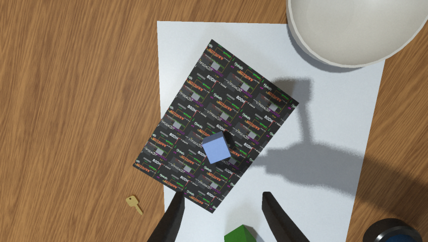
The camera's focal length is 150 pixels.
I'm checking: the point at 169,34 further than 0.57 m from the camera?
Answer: No.
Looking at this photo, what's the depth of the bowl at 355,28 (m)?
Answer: 0.222 m.
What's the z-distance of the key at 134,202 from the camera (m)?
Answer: 0.281 m.
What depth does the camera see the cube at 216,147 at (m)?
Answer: 0.207 m.
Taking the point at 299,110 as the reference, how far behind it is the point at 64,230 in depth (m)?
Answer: 0.047 m.
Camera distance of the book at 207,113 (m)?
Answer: 0.229 m.
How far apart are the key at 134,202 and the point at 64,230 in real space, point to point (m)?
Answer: 0.159 m.
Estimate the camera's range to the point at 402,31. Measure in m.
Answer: 0.189 m.
